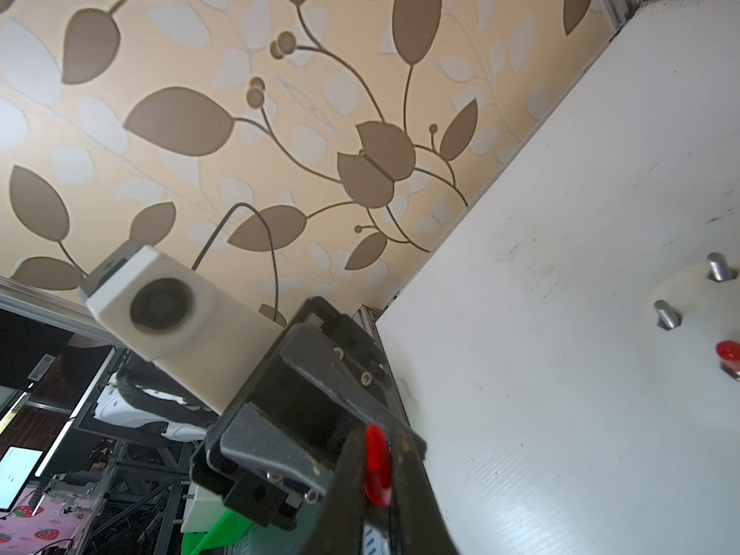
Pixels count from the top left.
Question: Farther one, the surface at (644,521) or the surface at (174,312)? Answer in JSON.
Answer: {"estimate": "surface at (644,521)"}

Question: Give an estimate of the distance between the surface at (297,117) and the surface at (317,529). (in cm) Answer in JSON.
Answer: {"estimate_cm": 56.1}

Question: Are the camera and the surface at (289,106) separated by more than 30 centimeters? Answer in JSON.
Answer: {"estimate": true}

Question: How far is the surface at (16,215) from me, looking through this camera (cm)? Answer in JSON.
Answer: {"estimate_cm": 50.4}

Question: Along the viewing direction, how far away is the surface at (610,143) (cm)? Answer in JSON.
Answer: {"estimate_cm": 41.7}

Question: Which one is deeper in the image, the surface at (317,529) or the surface at (297,117)? Answer in JSON.
Answer: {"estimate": "surface at (297,117)"}

Question: Could you work out the distance between the surface at (610,143) and the surface at (16,215) (cm)? Answer in JSON.
Answer: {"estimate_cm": 90.4}

